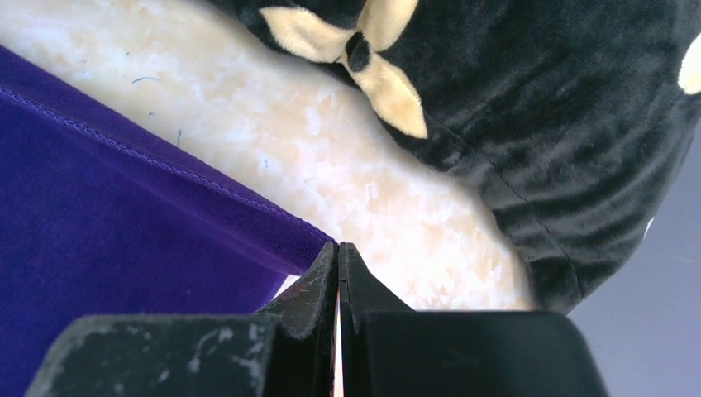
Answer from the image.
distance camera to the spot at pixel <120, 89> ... 258 mm
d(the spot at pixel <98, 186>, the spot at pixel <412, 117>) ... 225 mm
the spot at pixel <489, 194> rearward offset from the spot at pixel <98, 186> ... 71 mm
